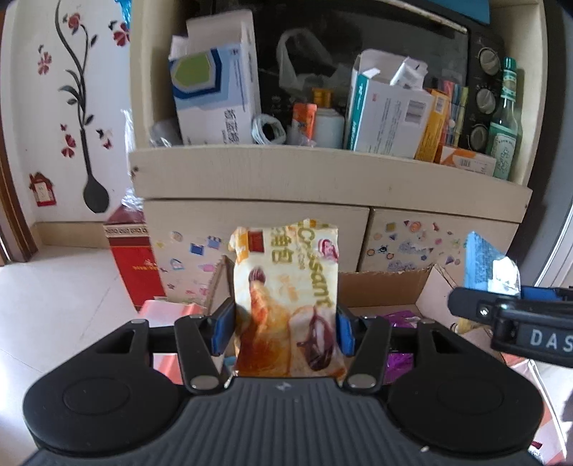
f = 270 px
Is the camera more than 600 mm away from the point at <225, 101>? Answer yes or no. no
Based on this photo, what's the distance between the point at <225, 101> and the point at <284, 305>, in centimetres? roughly 22.1 cm
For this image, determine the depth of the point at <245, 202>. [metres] roughly 0.279 m
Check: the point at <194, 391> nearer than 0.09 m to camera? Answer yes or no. yes
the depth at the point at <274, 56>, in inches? roughly 10.8 in
